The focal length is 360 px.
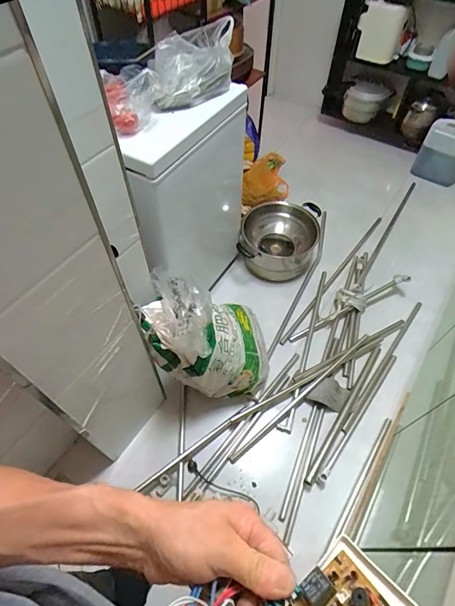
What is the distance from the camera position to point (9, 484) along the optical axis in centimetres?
32.0

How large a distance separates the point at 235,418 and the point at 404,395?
26.53 inches

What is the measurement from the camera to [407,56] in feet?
6.91

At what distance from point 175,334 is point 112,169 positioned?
18.71 inches

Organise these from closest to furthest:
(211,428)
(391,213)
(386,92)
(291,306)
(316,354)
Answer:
(211,428) → (316,354) → (291,306) → (391,213) → (386,92)

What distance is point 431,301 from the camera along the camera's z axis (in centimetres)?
170.1

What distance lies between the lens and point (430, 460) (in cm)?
129.7

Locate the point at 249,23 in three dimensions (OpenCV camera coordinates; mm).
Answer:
(105, -1316, 1705)

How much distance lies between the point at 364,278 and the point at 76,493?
1.69m

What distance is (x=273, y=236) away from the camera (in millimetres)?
1833

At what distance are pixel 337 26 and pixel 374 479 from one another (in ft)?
8.22

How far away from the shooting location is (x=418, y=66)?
2125 millimetres

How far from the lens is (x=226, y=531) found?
27.9 centimetres

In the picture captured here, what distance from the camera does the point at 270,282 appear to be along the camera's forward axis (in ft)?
5.99

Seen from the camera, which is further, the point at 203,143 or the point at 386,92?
the point at 386,92

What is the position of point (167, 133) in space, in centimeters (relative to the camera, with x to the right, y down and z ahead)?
(-17.8, -50.5, 108.0)

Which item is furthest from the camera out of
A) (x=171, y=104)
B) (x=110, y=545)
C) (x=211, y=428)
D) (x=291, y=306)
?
(x=291, y=306)

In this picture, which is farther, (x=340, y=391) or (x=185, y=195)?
(x=185, y=195)

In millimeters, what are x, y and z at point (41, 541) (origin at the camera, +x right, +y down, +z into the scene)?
(-155, 199, 302)

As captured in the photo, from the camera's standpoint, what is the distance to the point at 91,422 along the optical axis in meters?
1.44

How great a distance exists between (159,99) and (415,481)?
4.867 feet

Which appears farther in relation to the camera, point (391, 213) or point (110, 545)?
point (391, 213)

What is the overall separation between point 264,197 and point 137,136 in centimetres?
86.7
